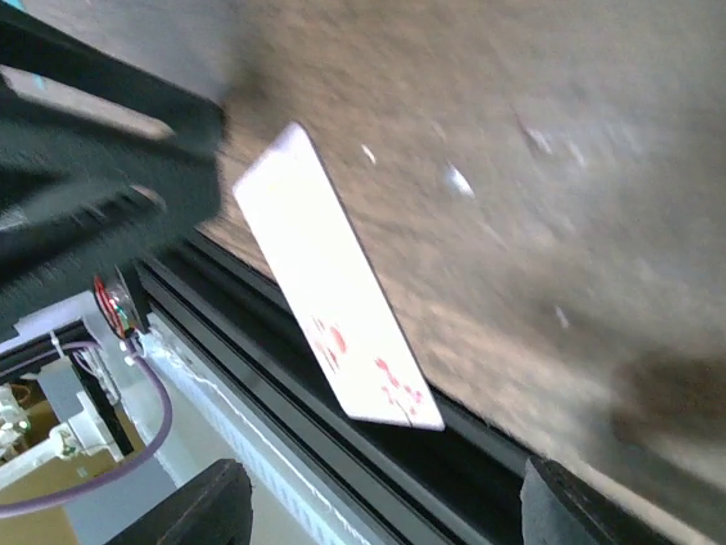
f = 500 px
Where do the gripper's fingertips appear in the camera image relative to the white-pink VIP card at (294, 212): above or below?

In the camera image, the gripper's fingertips are below the white-pink VIP card at (294, 212).

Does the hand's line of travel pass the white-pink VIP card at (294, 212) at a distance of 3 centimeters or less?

no

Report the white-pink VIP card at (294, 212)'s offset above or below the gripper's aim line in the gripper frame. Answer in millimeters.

The gripper should go 36 millimeters up.

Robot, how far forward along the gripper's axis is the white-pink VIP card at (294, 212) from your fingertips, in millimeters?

Still 68 millimeters.

